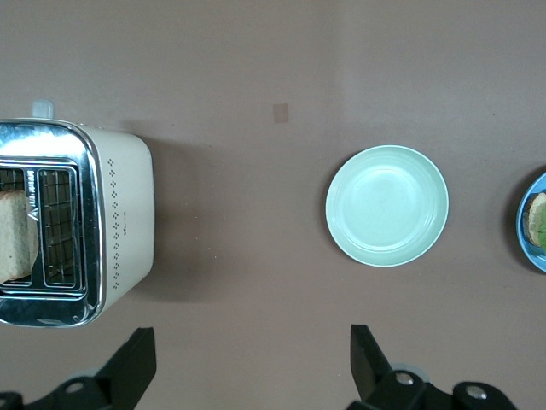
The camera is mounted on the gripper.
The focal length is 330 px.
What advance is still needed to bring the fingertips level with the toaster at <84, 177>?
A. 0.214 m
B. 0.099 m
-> A. 0.214 m
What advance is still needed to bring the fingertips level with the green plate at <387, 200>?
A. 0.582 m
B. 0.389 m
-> B. 0.389 m
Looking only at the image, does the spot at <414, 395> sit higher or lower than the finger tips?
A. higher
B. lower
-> B. lower
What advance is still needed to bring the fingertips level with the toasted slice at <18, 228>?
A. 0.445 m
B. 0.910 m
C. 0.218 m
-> C. 0.218 m
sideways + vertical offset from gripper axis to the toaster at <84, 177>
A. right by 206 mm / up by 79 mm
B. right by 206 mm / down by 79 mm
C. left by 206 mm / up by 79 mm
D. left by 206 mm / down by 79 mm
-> C. left by 206 mm / up by 79 mm
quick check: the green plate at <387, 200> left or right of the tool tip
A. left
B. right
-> B. right
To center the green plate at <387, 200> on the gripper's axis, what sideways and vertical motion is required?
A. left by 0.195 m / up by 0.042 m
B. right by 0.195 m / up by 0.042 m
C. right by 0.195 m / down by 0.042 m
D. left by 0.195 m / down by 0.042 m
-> B. right by 0.195 m / up by 0.042 m
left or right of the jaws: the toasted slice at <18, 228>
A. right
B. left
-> B. left
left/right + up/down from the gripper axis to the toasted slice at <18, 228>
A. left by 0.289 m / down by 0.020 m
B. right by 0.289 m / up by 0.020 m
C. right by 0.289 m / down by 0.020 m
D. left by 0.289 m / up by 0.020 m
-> D. left by 0.289 m / up by 0.020 m
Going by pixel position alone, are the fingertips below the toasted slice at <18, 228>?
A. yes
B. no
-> A. yes
